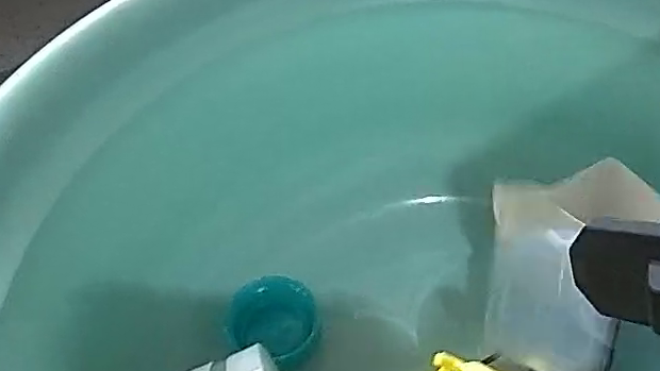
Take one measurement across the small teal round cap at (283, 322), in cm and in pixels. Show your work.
Real span ≈ 3.0 cm
Opposite edges: (230, 303), (319, 336)
Span in pixels = sqrt((319 - 230)^2 + (336 - 303)^2) = 95 px
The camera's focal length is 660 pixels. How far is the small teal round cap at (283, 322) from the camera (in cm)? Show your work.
Depth = focal length * real span / span in pixels = 660 * 3.0 / 95 = 20.8 cm
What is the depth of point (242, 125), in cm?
19.5
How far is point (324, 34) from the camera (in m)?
0.19
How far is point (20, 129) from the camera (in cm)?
14.7
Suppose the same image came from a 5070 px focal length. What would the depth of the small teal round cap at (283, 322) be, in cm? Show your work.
Depth = focal length * real span / span in pixels = 5070 * 3.0 / 95 = 160.1 cm
